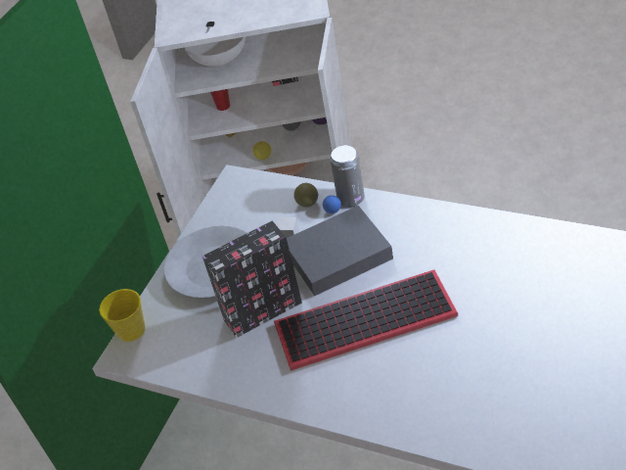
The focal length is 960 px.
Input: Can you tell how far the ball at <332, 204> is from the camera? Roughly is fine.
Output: 7 feet
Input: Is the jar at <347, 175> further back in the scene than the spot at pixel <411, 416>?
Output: yes
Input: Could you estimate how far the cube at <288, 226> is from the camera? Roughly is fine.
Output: 7 feet
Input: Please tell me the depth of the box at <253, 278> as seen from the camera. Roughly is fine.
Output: 6 feet
